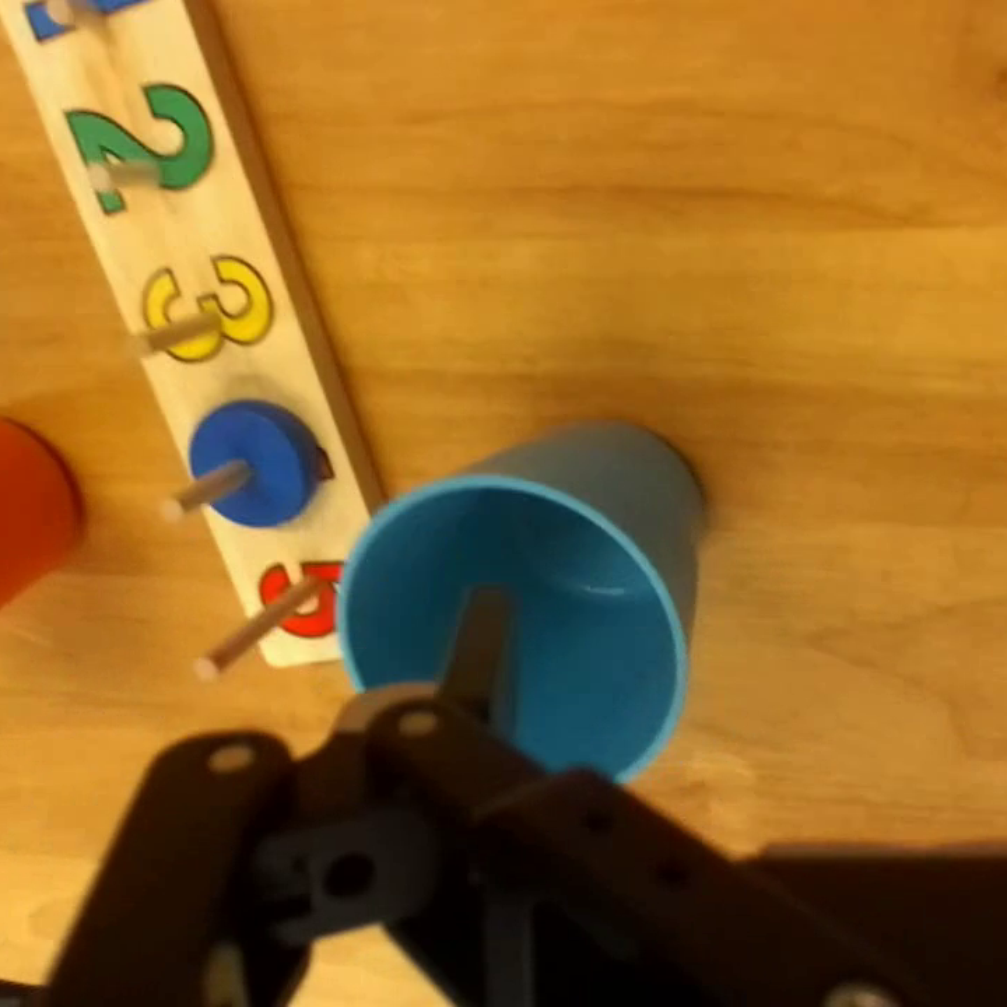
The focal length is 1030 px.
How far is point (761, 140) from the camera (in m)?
0.248
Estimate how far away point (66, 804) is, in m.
0.389
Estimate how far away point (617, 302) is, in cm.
27.0
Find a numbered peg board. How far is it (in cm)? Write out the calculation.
Location: (165, 241)
Opposite edges: (134, 340), (305, 280)
Size in pixels = √((305 − 134)² + (340 − 280)²) = 181 px
Physical size ≈ 4.8 cm
Distance = focal length × physical size / size in pixels = 1030 × 4.8 / 181 = 27.3 cm
